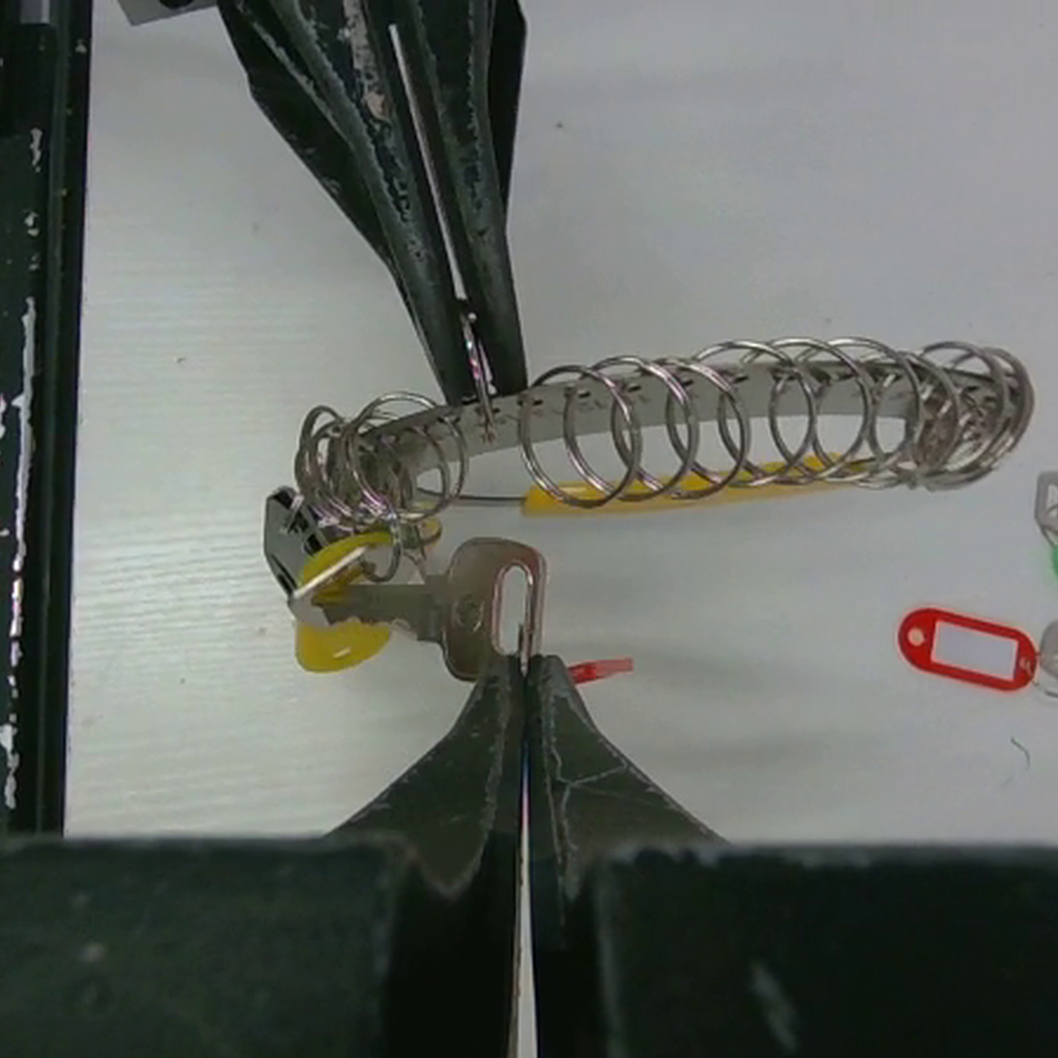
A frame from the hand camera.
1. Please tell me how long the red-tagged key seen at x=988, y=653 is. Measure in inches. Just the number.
1.9
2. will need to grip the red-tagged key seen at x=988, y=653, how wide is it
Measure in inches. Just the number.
0.8
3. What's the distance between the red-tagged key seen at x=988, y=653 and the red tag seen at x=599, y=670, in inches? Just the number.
5.3
